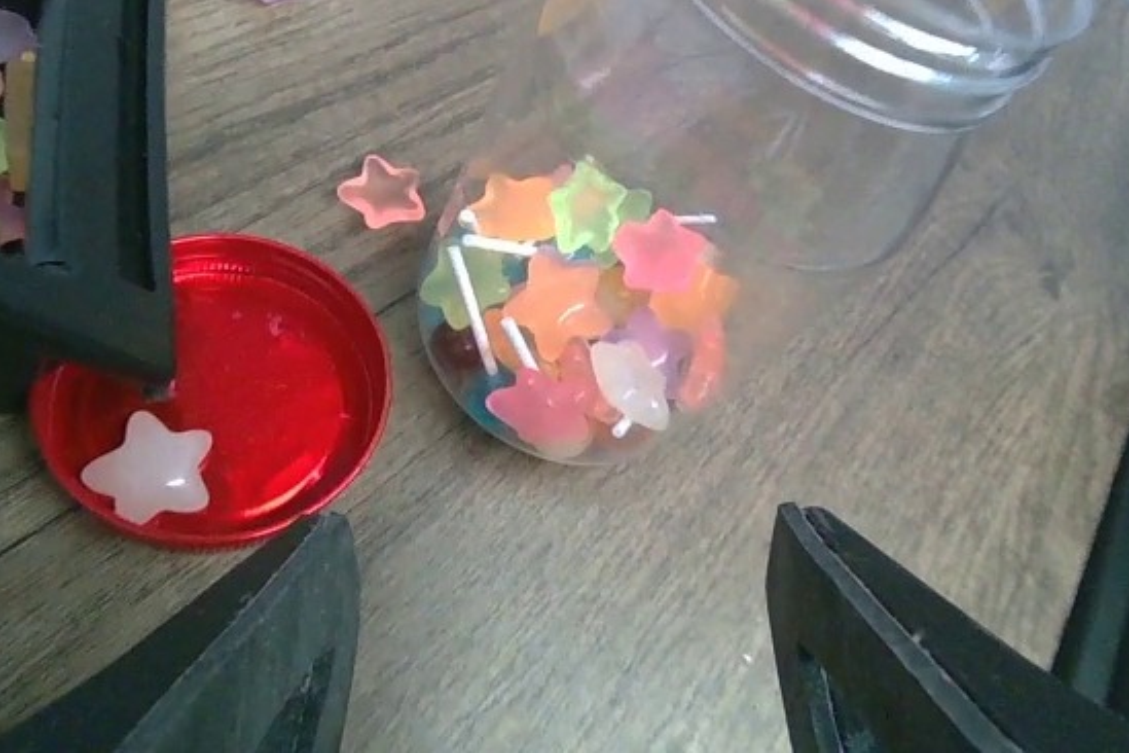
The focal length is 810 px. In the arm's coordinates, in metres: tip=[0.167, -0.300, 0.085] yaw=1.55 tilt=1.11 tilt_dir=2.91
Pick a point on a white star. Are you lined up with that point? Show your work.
White star: at (151, 476)
Going straight down, the gripper lands at: (416, 670)
Gap right in the image: about -0.054 m
Gap up in the image: about 0.028 m
Image right, in the arm's axes = (cos(yaw), sin(yaw)) = (cos(1.55), sin(1.55)) = (0.021, 1.000)
Image up, in the arm's axes = (-sin(yaw), cos(yaw)) = (-1.000, 0.021)
Move = gap right * image right + gap up * image up = -0.054 * (0.021, 1.000) + 0.028 * (-1.000, 0.021) = (-0.029, -0.053) m
Target = tip + move = (0.167, -0.300) + (-0.029, -0.053) = (0.138, -0.353) m
Distance to move = sqrt((-0.029)^2 + (-0.053)^2) = 0.060 m
Lined up (within 0.02 m)? 0.060 >= 0.02, so no
